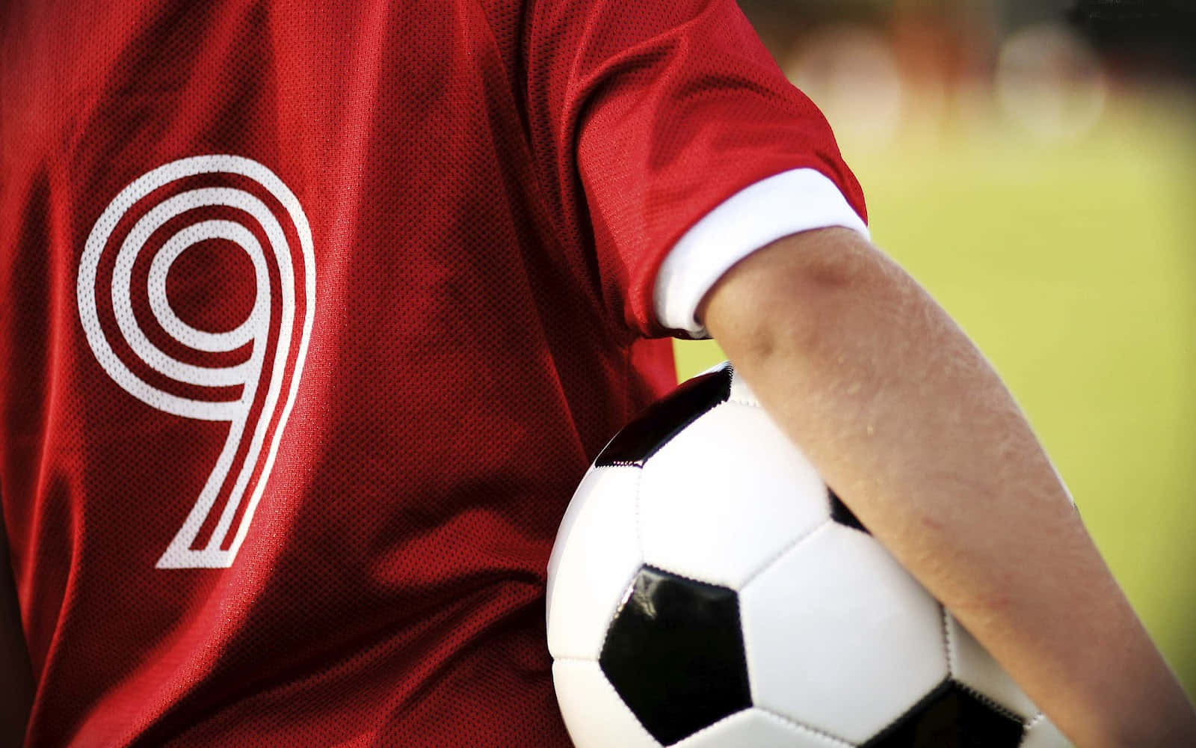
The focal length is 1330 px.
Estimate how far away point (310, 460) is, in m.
0.548
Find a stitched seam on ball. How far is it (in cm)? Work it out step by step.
Location: (783, 552)
Edge pixels: (739, 586), (829, 517)
Apparent span = sqrt((829 - 739)**2 + (586 - 517)**2) = 113 px
Physical span ~ 4.7 cm
Distance = focal length * physical span / apparent span = 1330 * 4.7 / 113 = 55.3 cm
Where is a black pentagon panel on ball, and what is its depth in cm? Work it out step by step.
Location: (667, 419)
Edge pixels: (598, 466), (729, 372)
Apparent span = sqrt((729 - 598)**2 + (466 - 372)**2) = 161 px
Physical span ~ 7.3 cm
Distance = focal length * physical span / apparent span = 1330 * 7.3 / 161 = 60.3 cm
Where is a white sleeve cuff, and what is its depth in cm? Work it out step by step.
Location: (744, 238)
Edge pixels: (653, 301), (830, 181)
Apparent span = sqrt((830 - 653)**2 + (301 - 181)**2) = 214 px
Physical span ~ 7.8 cm
Distance = focal length * physical span / apparent span = 1330 * 7.8 / 214 = 48.5 cm
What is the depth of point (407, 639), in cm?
56.9
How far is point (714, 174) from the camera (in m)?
0.487
